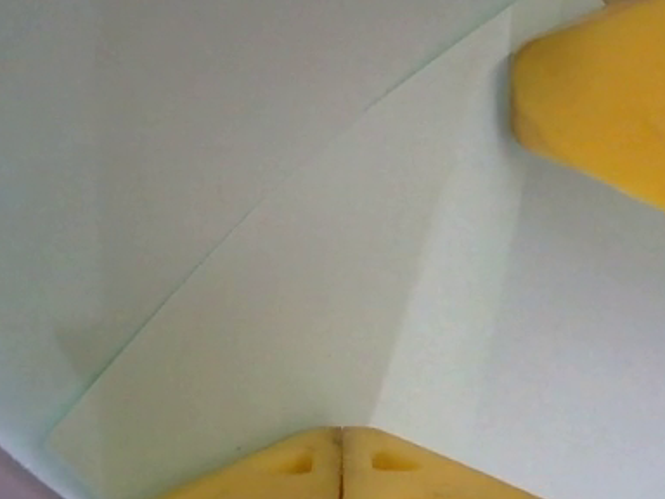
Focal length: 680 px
Input: Given the point at (250,371) and the point at (575,371), return the one closer to the camera.
Output: point at (250,371)
Input: In this picture, how far from the camera is the point at (75,316), in meters?
Output: 0.073
Input: Please report the distance between the lens and the point at (170,359). In meters, please.
Output: 0.081
Input: quick q: the point at (645,311) under 0.2 metres from the cam?
Output: Yes.
Input: what depth is the point at (660,170) at
In meters, please.
Output: 0.084
Input: Could you estimate how far the point at (508,9) is from the camera, in meters?
Output: 0.106
Input: how far the point at (170,359) from the point at (660,170)
In meters, please.
Output: 0.064
Input: distance the point at (575,371) and the point at (250,371)
In meters, please.
Output: 0.075
